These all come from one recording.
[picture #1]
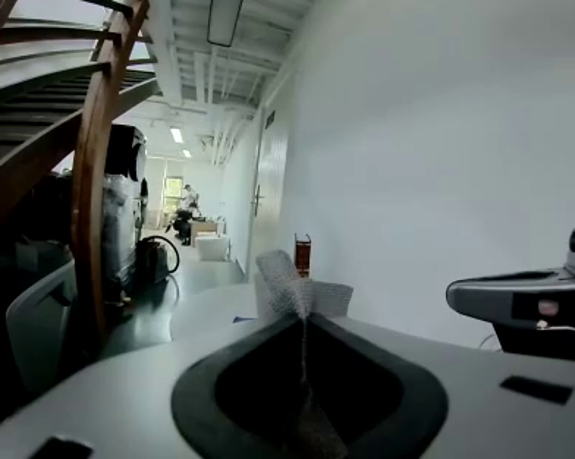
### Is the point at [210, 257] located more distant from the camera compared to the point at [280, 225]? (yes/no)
Yes

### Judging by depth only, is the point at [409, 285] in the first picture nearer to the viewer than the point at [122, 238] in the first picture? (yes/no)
Yes

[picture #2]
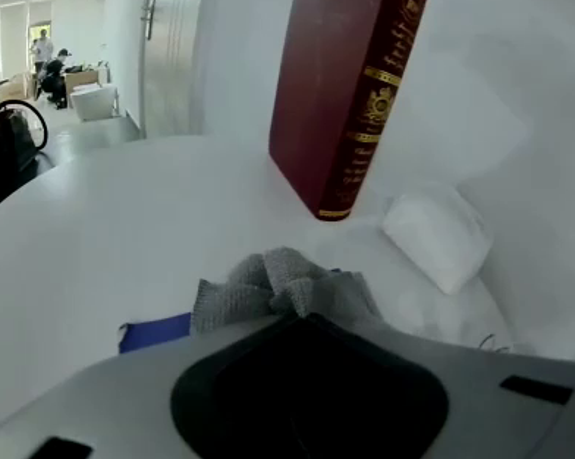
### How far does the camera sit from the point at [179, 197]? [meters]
Around 0.20 m.

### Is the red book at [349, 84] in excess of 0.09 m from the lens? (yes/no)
Yes

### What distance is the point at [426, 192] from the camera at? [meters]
The point at [426, 192] sits about 0.19 m away.

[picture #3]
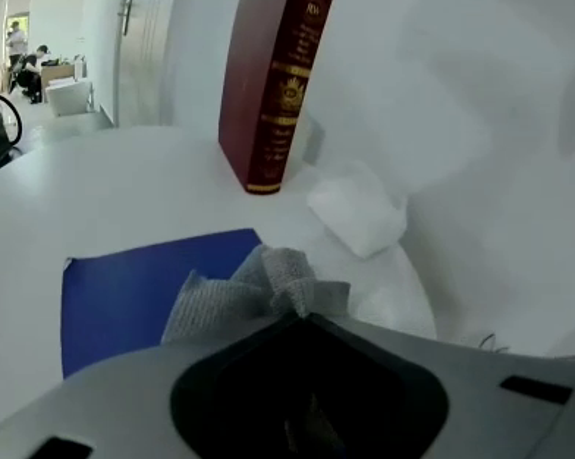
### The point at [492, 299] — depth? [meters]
I'd say 0.29 m.

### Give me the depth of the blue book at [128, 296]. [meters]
Close to 0.12 m.

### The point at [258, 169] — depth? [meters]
The camera is 0.23 m from the point at [258, 169].

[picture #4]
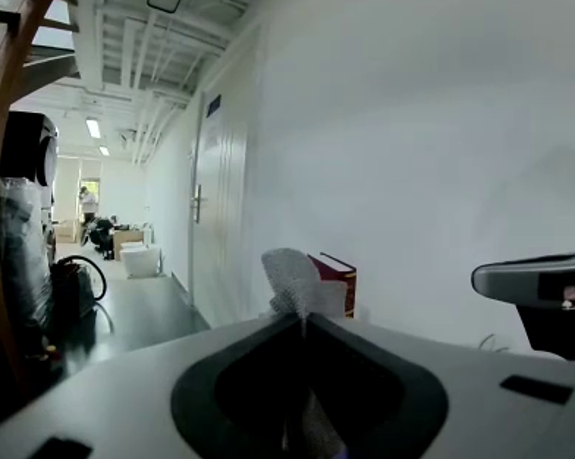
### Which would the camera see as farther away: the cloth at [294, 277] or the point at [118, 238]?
Looks like the point at [118, 238].

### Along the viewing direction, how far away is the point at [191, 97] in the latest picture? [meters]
I'd estimate 2.11 m.

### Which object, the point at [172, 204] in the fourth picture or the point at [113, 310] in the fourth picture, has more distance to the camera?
I'd go with the point at [172, 204] in the fourth picture.

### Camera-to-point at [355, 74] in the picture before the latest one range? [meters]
The depth is 0.31 m.

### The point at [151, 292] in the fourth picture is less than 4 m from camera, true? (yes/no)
Yes

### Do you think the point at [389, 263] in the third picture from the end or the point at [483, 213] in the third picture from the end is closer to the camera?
The point at [389, 263] in the third picture from the end is in front.

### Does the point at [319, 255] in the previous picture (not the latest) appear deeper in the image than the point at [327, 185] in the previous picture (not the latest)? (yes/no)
No

